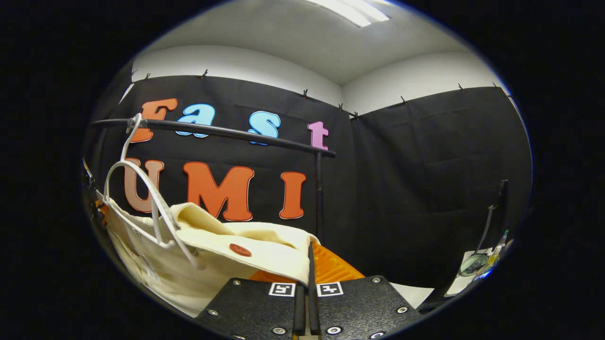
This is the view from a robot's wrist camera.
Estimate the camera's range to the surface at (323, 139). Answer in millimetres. 1110 millimetres
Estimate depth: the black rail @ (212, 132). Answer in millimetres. 207 millimetres
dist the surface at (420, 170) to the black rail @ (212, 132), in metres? 1.192 metres
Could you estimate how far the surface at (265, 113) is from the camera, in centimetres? 87.9 centimetres
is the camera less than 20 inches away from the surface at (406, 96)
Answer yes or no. no
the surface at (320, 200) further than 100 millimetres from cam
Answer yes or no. yes
